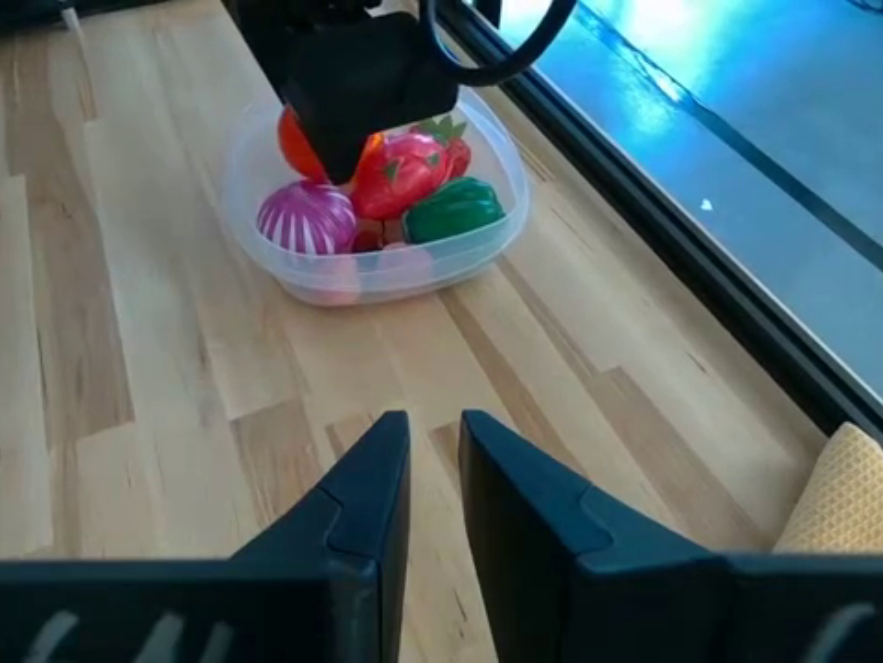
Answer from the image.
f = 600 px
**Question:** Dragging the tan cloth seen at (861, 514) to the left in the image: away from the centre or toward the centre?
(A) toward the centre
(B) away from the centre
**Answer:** A

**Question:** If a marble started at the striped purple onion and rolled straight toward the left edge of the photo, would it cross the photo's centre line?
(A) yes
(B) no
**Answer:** B

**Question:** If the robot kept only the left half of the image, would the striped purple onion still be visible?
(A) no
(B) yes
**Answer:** B

